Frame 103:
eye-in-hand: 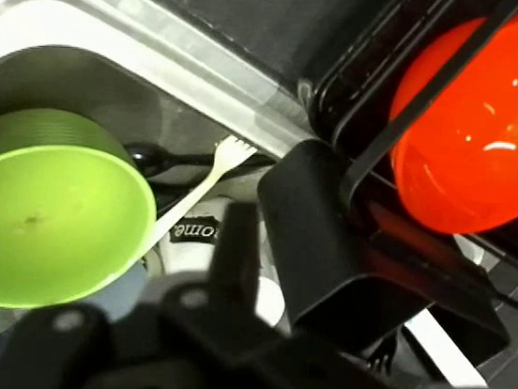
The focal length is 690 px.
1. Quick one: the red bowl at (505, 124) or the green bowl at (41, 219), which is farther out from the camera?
the green bowl
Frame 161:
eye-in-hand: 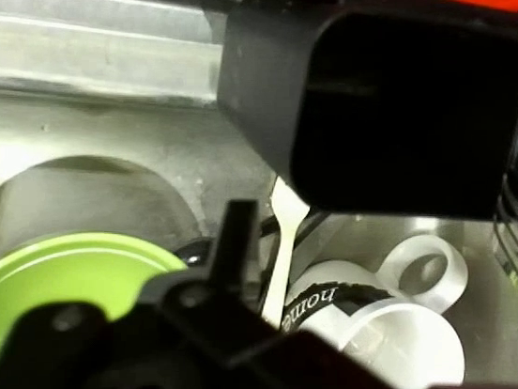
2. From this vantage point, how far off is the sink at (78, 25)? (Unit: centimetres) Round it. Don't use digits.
twenty-nine centimetres
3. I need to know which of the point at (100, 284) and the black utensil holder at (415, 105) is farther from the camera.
the point at (100, 284)
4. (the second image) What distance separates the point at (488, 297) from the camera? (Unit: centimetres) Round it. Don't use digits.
forty-three centimetres
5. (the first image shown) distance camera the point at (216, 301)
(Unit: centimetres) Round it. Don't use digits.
twelve centimetres
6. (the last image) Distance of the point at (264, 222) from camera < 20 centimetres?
no
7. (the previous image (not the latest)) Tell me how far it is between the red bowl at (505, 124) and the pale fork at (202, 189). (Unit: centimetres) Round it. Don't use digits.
twenty-eight centimetres
